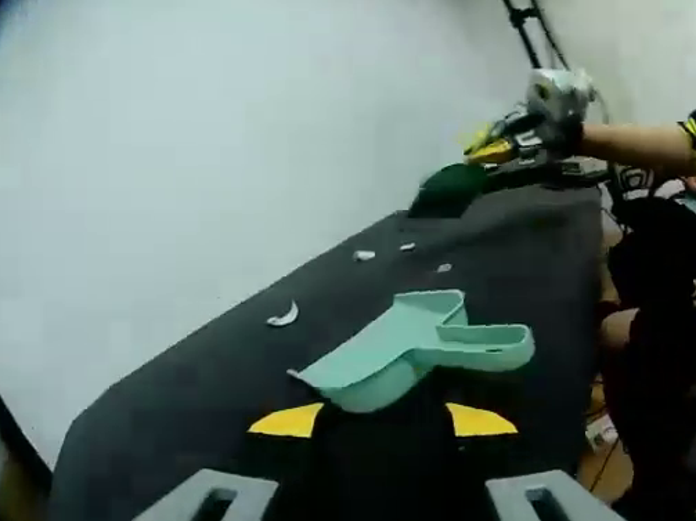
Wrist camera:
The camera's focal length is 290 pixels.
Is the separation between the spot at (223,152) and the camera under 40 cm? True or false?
False
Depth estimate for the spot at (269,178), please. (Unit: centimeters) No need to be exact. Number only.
76
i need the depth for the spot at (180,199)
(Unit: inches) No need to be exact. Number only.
24
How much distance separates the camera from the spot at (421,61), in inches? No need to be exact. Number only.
49
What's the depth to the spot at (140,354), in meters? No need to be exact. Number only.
0.51
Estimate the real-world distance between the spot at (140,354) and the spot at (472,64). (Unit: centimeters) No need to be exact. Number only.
238
